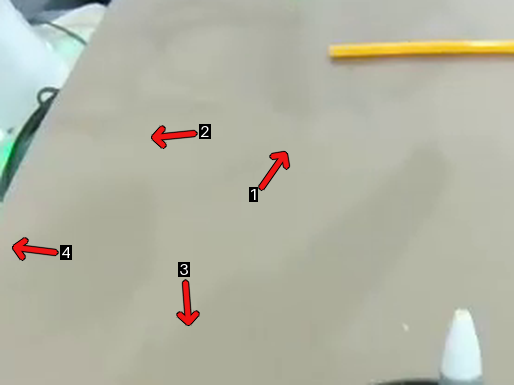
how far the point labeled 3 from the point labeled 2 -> 0.143 m
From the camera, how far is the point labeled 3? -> 0.325 m
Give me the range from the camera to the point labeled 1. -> 0.378 m
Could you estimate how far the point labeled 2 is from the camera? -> 0.424 m
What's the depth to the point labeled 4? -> 0.405 m
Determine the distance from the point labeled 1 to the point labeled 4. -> 0.176 m
